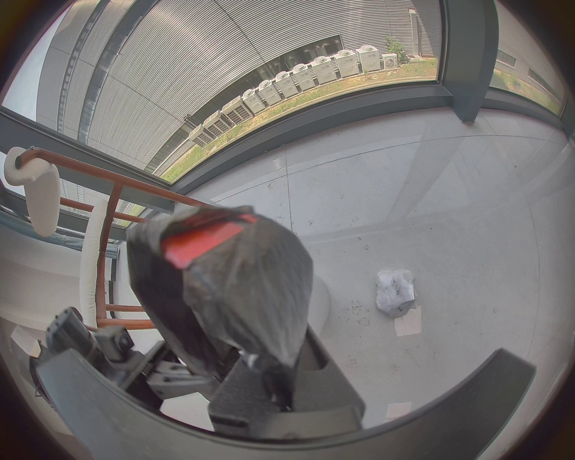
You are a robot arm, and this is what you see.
| point x=423, y=224 distance to camera | 30.3 centimetres |
| proximity winner point x=304, y=91 vs point x=365, y=101 | point x=365, y=101 |
| point x=363, y=192 z-depth | 38.3 centimetres |
| larger camera distance point x=215, y=178 or point x=309, y=243 | point x=215, y=178 |
| distance camera to point x=323, y=108 | 42.8 centimetres |
